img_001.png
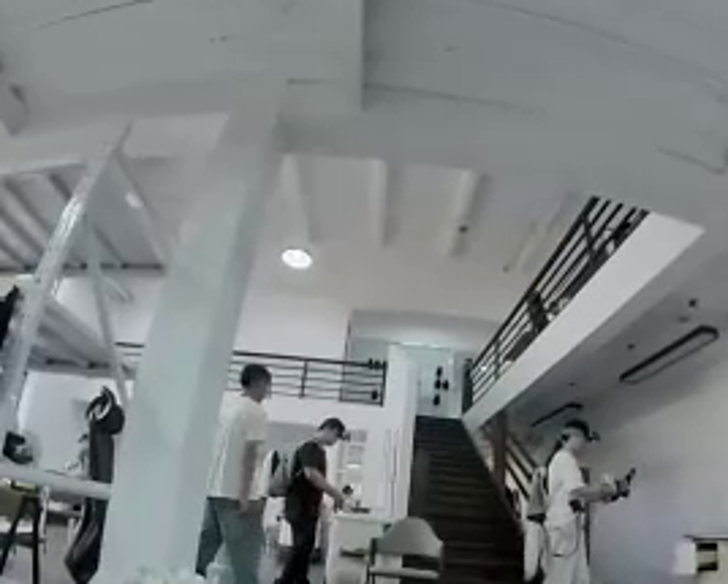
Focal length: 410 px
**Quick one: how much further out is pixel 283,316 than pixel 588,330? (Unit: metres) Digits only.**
4.28

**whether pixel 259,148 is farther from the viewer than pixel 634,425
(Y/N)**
N

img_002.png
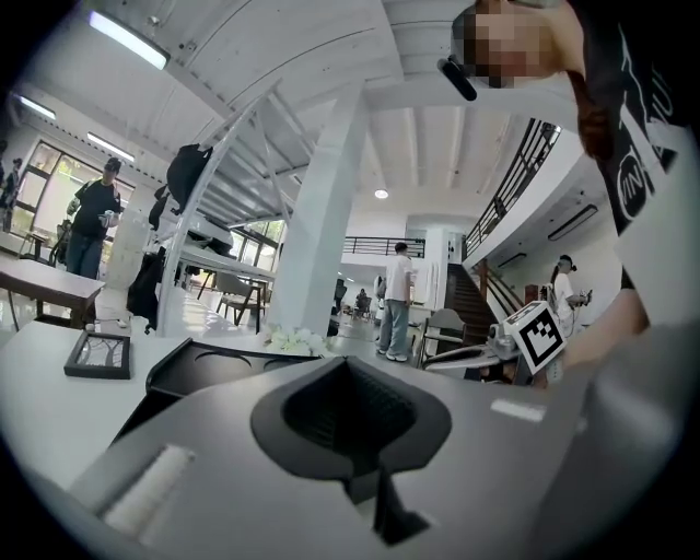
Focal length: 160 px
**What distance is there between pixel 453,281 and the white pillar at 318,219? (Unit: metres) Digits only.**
2.30

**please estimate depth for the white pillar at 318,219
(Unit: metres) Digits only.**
0.73

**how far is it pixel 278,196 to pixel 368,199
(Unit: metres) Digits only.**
6.64

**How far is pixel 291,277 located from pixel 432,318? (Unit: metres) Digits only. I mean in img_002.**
2.03

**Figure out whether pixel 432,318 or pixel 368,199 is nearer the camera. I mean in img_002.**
pixel 432,318

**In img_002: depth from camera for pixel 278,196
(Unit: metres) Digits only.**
0.76

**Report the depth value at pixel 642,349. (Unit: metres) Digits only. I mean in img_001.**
3.58

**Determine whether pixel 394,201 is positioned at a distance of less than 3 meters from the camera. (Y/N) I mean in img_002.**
N

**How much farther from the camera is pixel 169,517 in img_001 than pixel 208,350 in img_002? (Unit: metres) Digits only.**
0.76

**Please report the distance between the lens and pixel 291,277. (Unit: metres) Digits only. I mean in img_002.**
0.71

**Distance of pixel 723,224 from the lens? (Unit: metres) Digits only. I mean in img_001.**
1.92

